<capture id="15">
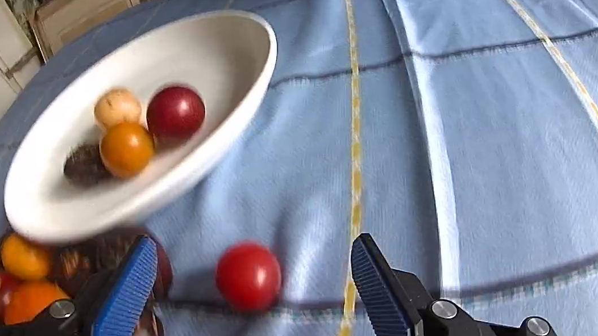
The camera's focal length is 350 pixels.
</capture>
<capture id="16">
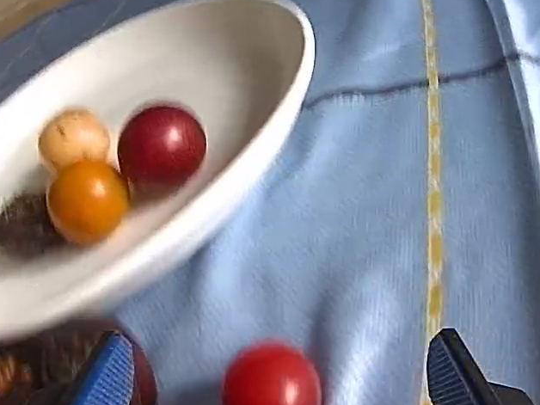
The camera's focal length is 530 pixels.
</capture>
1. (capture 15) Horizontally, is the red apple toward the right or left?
left
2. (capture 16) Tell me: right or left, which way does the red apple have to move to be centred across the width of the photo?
right
